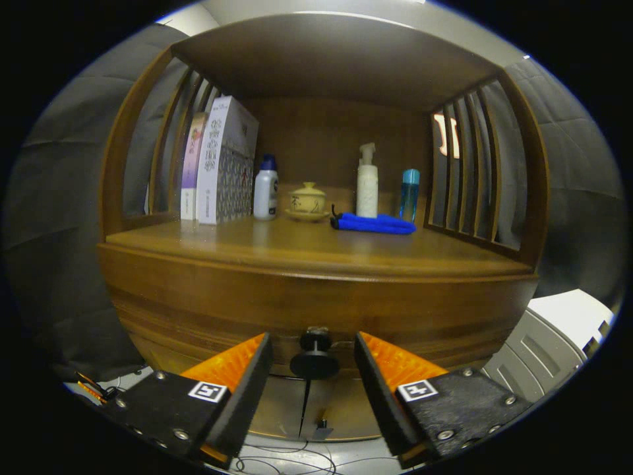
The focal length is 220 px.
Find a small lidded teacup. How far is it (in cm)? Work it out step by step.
Position in the image: (308, 201)
Endpoints: (290, 202), (326, 202)
Size in the image = 326 - 290 = 36 px
Real size: about 6.6 cm
Depth = focal length * real size / size in the image = 220 * 6.6 / 36 = 40.3 cm
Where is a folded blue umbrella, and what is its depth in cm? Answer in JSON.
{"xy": [373, 224], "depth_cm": 34.7}
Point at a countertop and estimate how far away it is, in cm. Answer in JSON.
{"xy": [312, 250], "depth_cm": 20.5}
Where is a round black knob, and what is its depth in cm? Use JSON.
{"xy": [314, 360], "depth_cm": 12.8}
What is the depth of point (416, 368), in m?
0.085
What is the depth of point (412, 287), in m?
0.163
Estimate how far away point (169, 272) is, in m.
0.167
